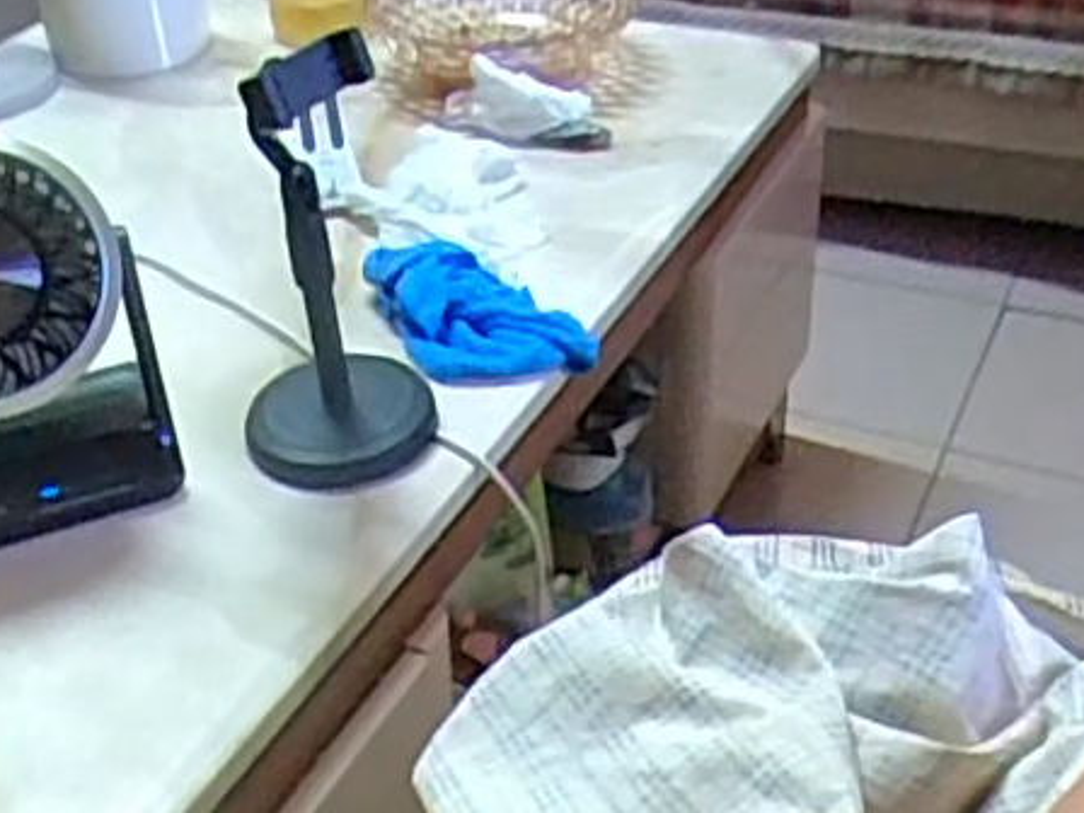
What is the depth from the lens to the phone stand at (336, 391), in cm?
80.2
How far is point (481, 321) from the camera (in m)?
0.935
